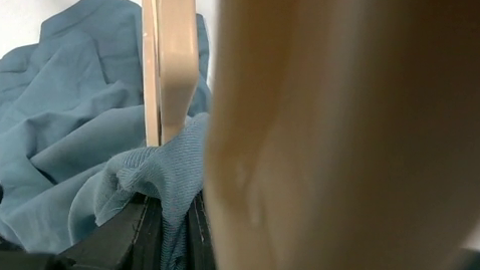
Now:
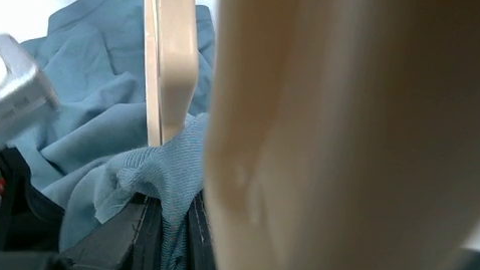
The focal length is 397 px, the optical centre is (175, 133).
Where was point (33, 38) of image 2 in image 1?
[25, 45]
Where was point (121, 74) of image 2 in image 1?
[113, 83]
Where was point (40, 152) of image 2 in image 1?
[30, 159]
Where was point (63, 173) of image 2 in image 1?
[54, 181]
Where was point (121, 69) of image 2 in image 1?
[113, 78]
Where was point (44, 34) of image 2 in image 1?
[36, 41]
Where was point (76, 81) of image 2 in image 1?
[68, 90]
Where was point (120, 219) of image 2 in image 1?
on the gripper
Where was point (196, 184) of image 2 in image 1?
moved
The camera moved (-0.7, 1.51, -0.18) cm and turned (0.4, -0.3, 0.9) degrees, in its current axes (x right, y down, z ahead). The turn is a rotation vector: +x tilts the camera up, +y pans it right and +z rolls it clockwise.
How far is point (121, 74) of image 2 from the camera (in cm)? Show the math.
In image 1: (113, 83)
Lens distortion: small
Without the rotation = (113, 83) rotated by (-0.4, 0.3, -0.9) degrees = (114, 87)
Shift in y = 87 - 74 = 13 px
Pixels from centre = 87 - 133 = -46 px
Depth = (focal length * move down - pixels from centre * move ahead) / shift = (397 * 1.51 - (-46) * (-0.18)) / 13 = (599.47 - 8.28) / 13 = 591.19 / 13 = 45.5 cm
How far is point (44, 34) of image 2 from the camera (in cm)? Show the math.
In image 1: (36, 41)
Lens distortion: small
Without the rotation = (36, 41) rotated by (-0.4, 0.3, -0.9) degrees = (37, 46)
Shift in y = 46 - 34 = 12 px
Pixels from centre = 46 - 133 = -87 px
Depth = (focal length * move down - pixels from centre * move ahead) / shift = (397 * 1.51 - (-87) * (-0.18)) / 12 = (599.47 - 15.66) / 12 = 583.81 / 12 = 48.7 cm
